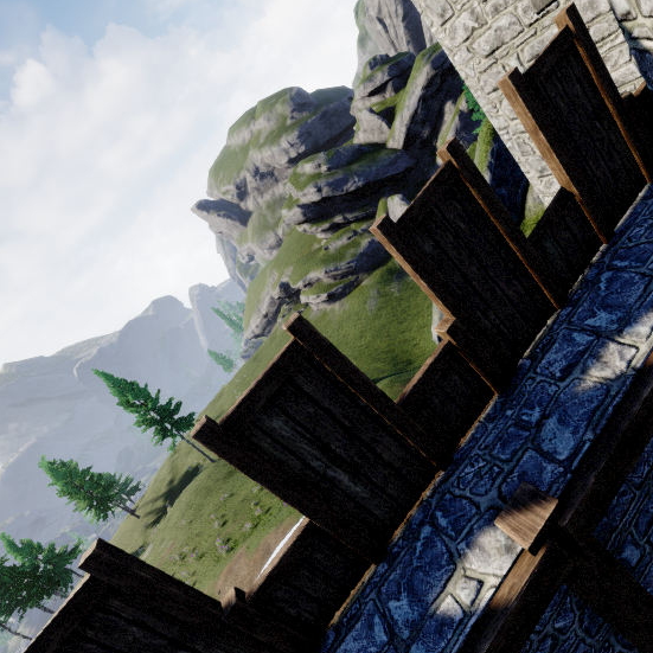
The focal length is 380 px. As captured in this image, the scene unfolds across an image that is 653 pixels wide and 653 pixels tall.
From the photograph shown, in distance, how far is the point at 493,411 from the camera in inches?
142

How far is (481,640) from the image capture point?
2.49m

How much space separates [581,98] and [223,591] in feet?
84.0

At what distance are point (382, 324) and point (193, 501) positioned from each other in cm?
2600

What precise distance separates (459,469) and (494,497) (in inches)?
17.2

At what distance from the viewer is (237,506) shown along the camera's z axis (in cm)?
3017

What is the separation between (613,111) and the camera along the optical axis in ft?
12.6

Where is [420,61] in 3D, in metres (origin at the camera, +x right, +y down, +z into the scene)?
(10.06, -28.53, 40.06)

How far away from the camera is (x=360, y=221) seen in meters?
51.0

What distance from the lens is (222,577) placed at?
22374 mm

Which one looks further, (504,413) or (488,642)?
(504,413)

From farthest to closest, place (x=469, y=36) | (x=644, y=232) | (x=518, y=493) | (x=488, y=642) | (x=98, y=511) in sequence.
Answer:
(x=98, y=511) > (x=469, y=36) > (x=644, y=232) > (x=518, y=493) > (x=488, y=642)

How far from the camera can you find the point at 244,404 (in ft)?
9.27

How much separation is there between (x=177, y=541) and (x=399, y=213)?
39225mm

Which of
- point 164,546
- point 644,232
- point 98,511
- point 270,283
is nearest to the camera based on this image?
point 644,232

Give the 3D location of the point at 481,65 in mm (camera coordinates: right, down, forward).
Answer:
(2932, -4928, 7034)

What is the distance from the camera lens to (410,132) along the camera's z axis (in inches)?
1744

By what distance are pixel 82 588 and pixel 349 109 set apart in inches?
3068

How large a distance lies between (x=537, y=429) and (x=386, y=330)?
3822 centimetres

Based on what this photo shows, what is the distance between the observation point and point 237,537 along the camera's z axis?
85.6 ft

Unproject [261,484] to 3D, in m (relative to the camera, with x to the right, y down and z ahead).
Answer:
(-0.50, 1.20, 2.92)

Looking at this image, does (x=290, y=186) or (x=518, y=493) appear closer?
(x=518, y=493)

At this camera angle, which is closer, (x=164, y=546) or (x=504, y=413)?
(x=504, y=413)
